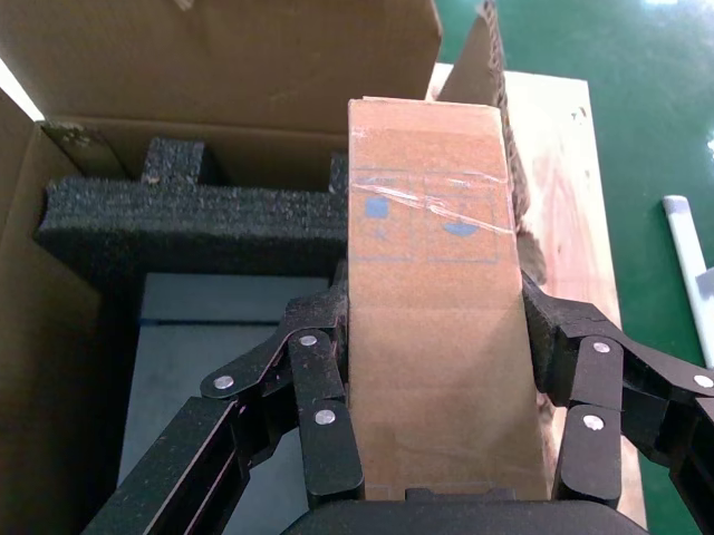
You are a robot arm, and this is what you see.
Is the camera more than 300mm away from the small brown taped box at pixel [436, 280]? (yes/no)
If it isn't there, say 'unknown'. No
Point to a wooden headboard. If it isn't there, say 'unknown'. unknown
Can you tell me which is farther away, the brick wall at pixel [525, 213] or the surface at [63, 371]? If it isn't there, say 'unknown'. unknown
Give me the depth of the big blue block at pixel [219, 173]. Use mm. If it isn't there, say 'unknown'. unknown
